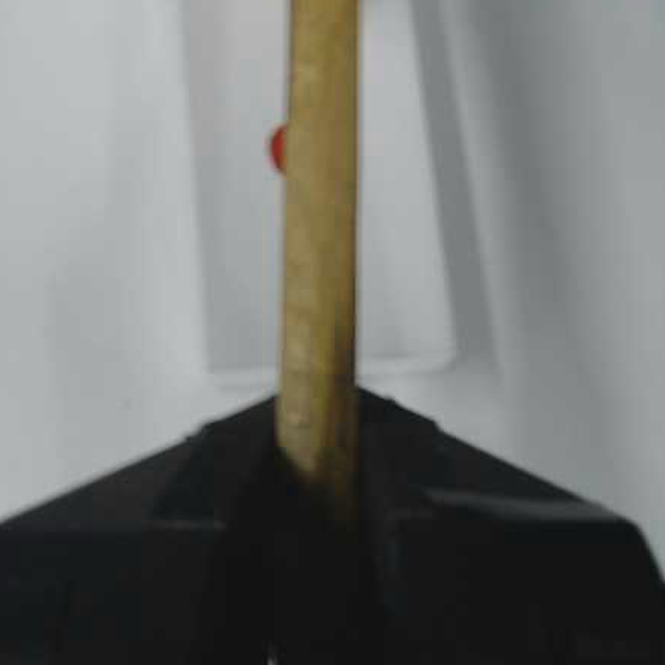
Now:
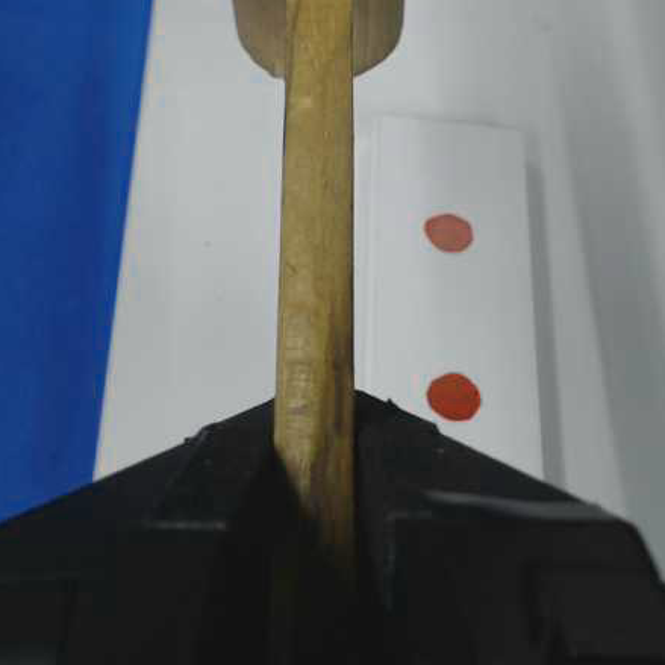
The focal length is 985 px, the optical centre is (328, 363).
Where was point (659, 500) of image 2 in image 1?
[560, 61]
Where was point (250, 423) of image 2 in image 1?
on the gripper
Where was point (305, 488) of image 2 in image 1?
moved
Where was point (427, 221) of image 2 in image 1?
out of view
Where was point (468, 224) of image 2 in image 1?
out of view
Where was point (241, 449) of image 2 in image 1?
on the gripper
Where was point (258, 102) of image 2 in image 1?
out of view
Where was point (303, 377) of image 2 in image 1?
moved
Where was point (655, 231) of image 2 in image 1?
out of view
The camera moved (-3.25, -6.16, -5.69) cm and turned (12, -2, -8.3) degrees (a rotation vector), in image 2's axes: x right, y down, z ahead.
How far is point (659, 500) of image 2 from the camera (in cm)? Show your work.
Match in image 1: (560, 61)
Lens distortion: small
Without the rotation = (560, 61) rotated by (-12, 2, 8.3) degrees = (613, 311)
Disparity in y = 311 - 500 = -189 px
Pixels from centre = 311 - 363 = -52 px
Depth = (focal length * move down - pixels from centre * move ahead) / disparity = (985 * (-6.16) - (-52) * (-5.69)) / (-189) = (-6067.6 - 295.88) / (-189) = -6363.48 / (-189) = 33.7 cm
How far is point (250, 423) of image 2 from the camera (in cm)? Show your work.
Match in image 1: it moves with the camera, so can't triangulate
Estimated depth ≈ 12.6 cm
